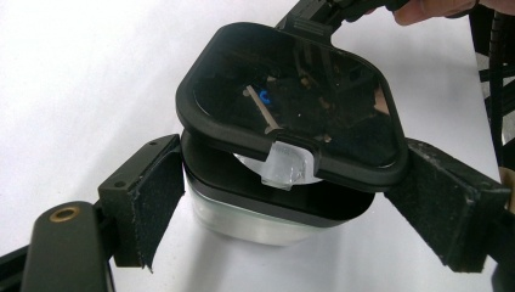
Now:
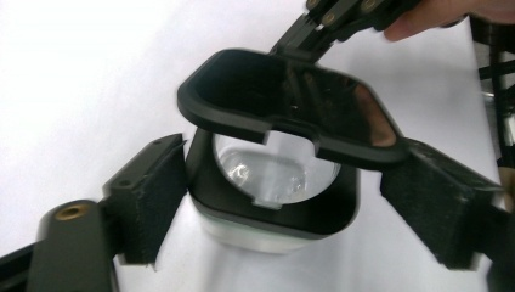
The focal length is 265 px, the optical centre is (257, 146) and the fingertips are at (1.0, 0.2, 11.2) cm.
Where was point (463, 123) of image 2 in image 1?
[464, 120]
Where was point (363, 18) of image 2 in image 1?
out of view
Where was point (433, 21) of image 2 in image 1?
[447, 4]
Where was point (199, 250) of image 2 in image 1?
[190, 240]
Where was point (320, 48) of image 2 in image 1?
[332, 22]
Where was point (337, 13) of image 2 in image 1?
out of view
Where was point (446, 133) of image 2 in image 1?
[448, 128]
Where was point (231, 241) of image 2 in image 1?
[226, 229]
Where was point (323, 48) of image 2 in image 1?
[334, 24]
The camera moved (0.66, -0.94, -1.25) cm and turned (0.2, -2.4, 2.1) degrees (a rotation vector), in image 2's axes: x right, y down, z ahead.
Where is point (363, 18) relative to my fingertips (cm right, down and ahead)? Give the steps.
Same point in image 1: out of view, so can't triangulate
Estimated depth ≈ 14.4 cm
Right of the camera = (x - centre x) × depth / focal length = (363 - 257) × 14.4 / 265 = 5.8 cm
Down from the camera = (y - centre y) × depth / focal length = (18 - 146) × 14.4 / 265 = -7.0 cm
Offset = (right, down, depth) - fingertips = (5.8, -7.0, 14.4) - (1.0, 0.2, 11.2) = (4.8, -7.2, 3.2) cm
Between the fingers? no
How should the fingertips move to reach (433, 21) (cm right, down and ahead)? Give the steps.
Same point in image 1: (447, 4)
Lens distortion: small
Corrected for the turn = (447, 4) rotated by (-0.2, 2.4, -2.1) degrees = (458, -7)
Parallax in y = -7 - 21 = -28 px
Pixels from centre = -7 - 146 = -153 px
Depth = (focal length × move down - pixels from centre × move ahead) / parallax = (265 × (-0.94) - (-153) × (-1.25)) / (-28) = (-249.1 - 191.25) / (-28) = -440.35 / (-28) = 15.7 cm
Right of the camera = (x - centre x) × depth / focal length = (433 - 257) × 15.7 / 265 = 10.4 cm
Down from the camera = (y - centre y) × depth / focal length = (21 - 146) × 15.7 / 265 = -7.4 cm
Offset = (right, down, depth) - fingertips = (10.4, -7.4, 15.7) - (1.0, 0.2, 11.2) = (9.4, -7.6, 4.5) cm
Between the fingers? no
